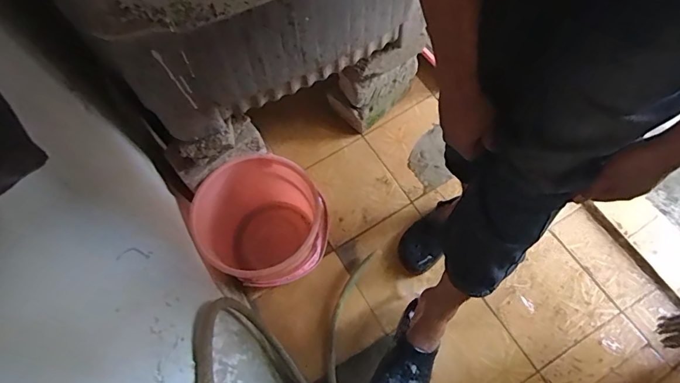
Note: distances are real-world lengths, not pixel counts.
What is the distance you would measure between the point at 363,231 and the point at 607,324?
0.62 m

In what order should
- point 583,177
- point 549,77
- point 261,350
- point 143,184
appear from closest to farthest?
point 549,77 → point 583,177 → point 143,184 → point 261,350

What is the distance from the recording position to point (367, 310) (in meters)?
1.05

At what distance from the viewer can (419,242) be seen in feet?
3.53

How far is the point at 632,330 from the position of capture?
994 mm

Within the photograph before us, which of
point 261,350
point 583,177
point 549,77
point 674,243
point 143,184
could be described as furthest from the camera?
point 674,243

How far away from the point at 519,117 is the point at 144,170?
2.155 feet

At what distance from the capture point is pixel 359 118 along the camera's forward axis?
118.6cm

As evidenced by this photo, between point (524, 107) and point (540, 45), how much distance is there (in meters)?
0.07

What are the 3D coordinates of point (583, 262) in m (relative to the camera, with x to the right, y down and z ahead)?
(0.603, 0.175, 1.069)

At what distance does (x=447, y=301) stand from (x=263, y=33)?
0.59m

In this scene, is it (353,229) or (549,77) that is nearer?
(549,77)

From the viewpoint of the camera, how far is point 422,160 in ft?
3.94

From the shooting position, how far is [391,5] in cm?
81.3

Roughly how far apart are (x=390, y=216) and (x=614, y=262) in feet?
1.84

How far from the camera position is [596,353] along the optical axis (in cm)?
98.2

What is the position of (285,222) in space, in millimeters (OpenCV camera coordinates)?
(-142, 81, 1122)

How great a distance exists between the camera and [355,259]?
111.2 centimetres

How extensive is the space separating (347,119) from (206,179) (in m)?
0.45

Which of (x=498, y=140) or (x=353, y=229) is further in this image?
(x=353, y=229)

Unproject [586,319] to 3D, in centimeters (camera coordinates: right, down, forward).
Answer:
(58.3, 30.2, 101.9)

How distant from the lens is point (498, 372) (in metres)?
0.99

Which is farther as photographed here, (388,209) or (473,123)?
(388,209)
